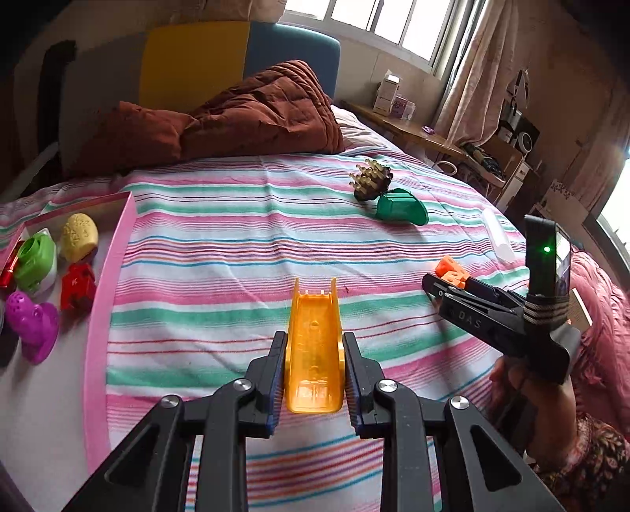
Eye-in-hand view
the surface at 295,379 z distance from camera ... 9.5 centimetres.
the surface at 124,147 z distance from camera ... 22.7 centimetres.
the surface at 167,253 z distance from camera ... 18.4 centimetres.
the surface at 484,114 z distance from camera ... 104.8 centimetres.
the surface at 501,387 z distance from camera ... 14.9 centimetres.
